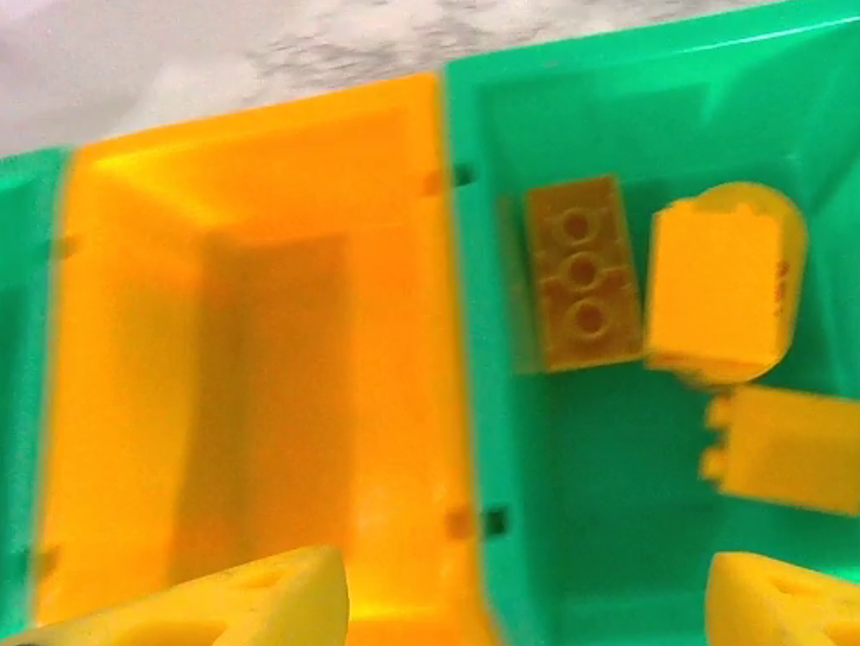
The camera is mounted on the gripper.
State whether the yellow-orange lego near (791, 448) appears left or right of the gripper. My answer: right.
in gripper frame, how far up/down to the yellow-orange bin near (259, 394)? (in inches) You'd move 2.3 inches down.
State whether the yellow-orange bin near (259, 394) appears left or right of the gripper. My answer: left.
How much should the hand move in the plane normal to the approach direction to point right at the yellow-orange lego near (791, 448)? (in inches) Go 3.0 inches right and 1.5 inches down.
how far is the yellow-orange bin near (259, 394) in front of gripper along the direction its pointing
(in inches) The yellow-orange bin near (259, 394) is 6.0 inches ahead.
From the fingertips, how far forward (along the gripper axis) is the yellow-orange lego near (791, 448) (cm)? I'd say 8.9 centimetres.
